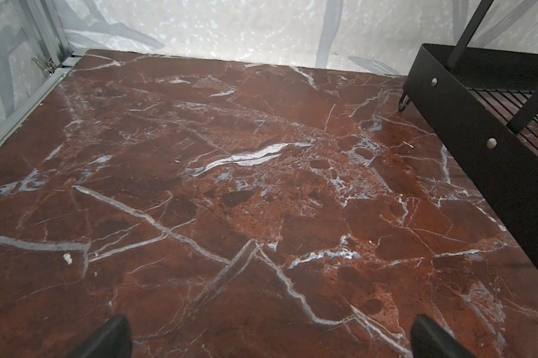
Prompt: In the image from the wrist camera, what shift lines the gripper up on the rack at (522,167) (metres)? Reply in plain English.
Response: 0.175m to the right and 0.005m up in the gripper's own frame.

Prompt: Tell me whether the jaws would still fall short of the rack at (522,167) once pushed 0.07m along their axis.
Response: yes

